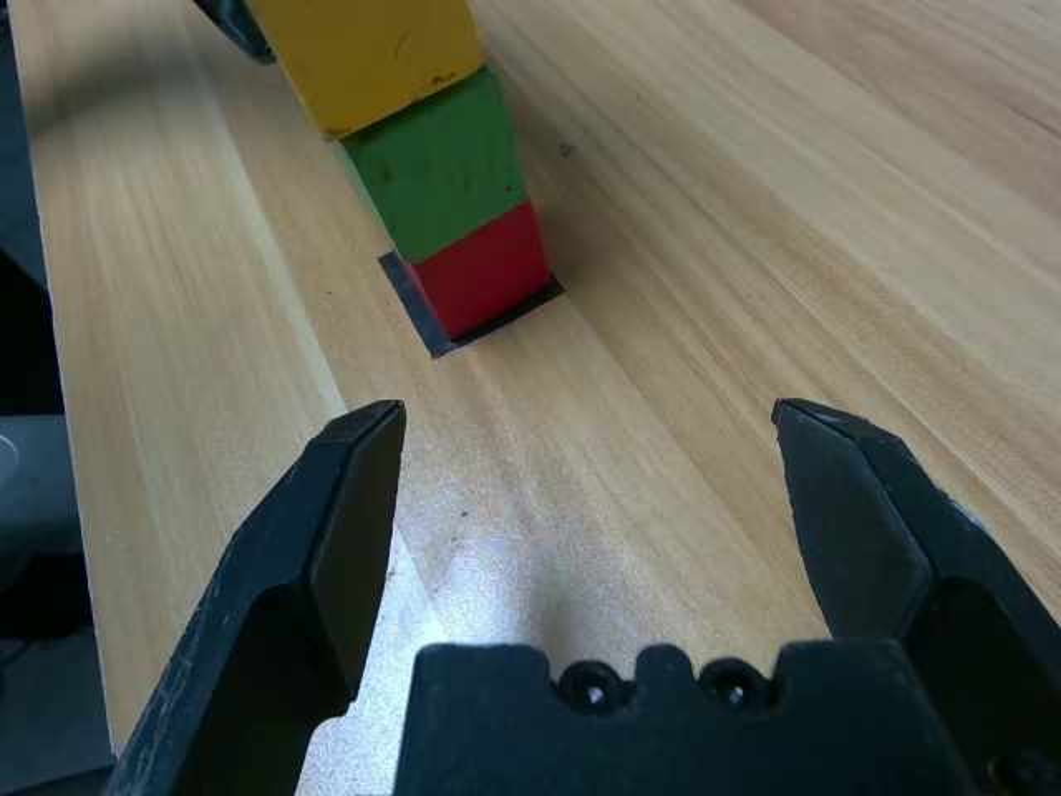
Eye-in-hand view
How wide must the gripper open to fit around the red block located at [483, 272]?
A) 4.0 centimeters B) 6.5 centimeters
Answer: A) 4.0 centimeters
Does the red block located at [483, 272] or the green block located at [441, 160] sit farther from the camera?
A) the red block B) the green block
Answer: A) the red block
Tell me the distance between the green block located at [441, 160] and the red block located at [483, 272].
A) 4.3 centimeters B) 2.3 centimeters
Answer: A) 4.3 centimeters
